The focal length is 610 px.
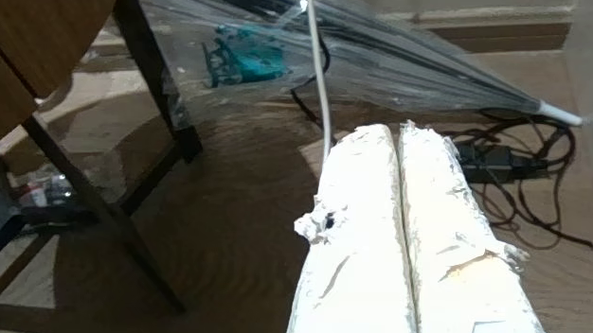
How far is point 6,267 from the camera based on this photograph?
79.2 cm

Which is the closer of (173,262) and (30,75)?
(30,75)

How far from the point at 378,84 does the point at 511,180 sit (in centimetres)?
21.2

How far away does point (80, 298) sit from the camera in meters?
0.759

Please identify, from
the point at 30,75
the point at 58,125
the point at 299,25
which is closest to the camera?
the point at 30,75

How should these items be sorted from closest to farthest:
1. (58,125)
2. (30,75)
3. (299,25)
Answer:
(30,75) < (299,25) < (58,125)

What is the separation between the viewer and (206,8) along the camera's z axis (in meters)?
0.754

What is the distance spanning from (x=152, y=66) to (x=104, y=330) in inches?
12.44

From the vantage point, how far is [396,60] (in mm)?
789

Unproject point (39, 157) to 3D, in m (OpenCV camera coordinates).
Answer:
(-0.356, -0.011, 0.874)

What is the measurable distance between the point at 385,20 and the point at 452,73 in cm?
11.1

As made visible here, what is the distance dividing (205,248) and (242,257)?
1.95 inches

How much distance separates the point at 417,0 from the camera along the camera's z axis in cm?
81.9

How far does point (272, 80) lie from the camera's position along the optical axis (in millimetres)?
737

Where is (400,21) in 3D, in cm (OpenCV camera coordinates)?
(13.6, -18.8, 79.1)

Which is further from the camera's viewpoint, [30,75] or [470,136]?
[470,136]

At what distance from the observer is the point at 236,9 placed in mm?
752

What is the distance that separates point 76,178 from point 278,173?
37.3 cm

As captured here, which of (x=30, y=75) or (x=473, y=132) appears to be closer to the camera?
(x=30, y=75)

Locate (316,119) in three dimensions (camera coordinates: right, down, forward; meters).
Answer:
(0.029, -0.064, 0.851)

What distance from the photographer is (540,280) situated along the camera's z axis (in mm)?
699

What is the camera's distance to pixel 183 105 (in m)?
0.732

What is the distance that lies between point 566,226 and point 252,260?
0.388 meters
